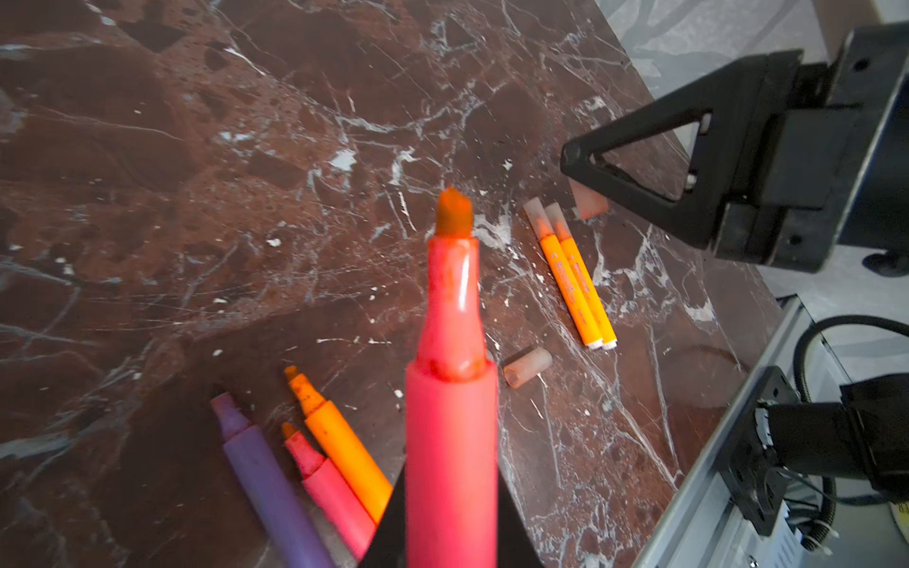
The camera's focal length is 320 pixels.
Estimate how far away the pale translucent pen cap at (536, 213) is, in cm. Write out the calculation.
True span ≈ 3.5 cm
Edges: (530, 200), (547, 236)
Span in pixels = √((547 - 530)² + (236 - 200)²) = 40 px
Depth = focal length · true span / span in pixels = 320 · 3.5 / 40 = 28.0 cm
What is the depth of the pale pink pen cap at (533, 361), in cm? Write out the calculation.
True span ≈ 3.7 cm
Edges: (506, 380), (548, 352)
Span in pixels = √((548 - 506)² + (380 - 352)²) = 50 px
Depth = focal length · true span / span in pixels = 320 · 3.7 / 50 = 23.7 cm
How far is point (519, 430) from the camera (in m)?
0.224
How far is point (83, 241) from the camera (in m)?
0.154
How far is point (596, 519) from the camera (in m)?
0.227
